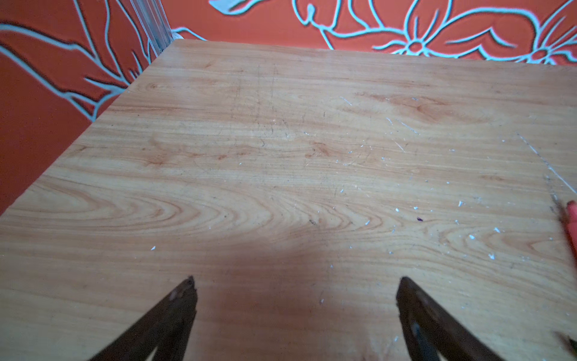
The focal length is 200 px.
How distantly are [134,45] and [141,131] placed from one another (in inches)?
8.91

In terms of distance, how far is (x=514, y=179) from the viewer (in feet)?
0.710

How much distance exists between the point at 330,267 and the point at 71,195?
252 millimetres

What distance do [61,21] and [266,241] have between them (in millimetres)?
370

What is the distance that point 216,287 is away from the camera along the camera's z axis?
0.503 feet

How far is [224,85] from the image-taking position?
12.27 inches

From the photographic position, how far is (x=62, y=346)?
133 millimetres

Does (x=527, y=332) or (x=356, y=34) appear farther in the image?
(x=356, y=34)

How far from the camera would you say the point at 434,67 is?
13.84 inches

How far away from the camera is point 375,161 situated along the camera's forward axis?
228 millimetres

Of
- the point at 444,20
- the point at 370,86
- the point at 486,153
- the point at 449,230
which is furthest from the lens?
the point at 444,20

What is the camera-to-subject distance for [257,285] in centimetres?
15.5

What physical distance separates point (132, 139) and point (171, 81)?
0.120 m

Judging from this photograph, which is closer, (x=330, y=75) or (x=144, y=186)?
(x=144, y=186)

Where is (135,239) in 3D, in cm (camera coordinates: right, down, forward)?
(-13.6, 5.3, 17.3)

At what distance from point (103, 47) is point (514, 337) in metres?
0.556

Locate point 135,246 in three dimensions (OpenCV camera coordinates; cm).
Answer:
(-13.3, 5.7, 17.0)

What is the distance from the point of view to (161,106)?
27.8 centimetres

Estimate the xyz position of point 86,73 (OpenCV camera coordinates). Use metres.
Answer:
(-0.298, -0.133, 0.290)

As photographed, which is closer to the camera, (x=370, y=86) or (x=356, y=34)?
(x=370, y=86)

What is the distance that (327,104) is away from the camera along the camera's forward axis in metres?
0.287

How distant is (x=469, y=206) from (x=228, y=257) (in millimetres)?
229

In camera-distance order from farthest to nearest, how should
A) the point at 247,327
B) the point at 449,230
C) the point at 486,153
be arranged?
the point at 486,153 → the point at 449,230 → the point at 247,327
